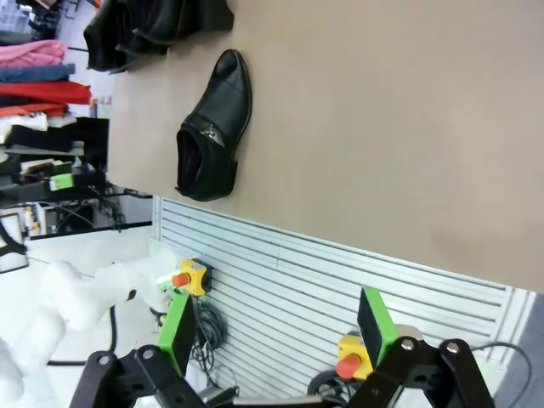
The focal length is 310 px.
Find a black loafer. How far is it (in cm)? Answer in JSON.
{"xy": [210, 133], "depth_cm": 47.9}
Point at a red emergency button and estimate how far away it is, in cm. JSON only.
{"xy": [346, 367], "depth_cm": 49.3}
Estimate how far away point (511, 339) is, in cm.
38.8
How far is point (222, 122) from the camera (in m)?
0.489
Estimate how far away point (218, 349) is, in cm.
86.0
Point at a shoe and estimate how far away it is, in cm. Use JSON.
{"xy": [176, 19], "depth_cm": 45.7}
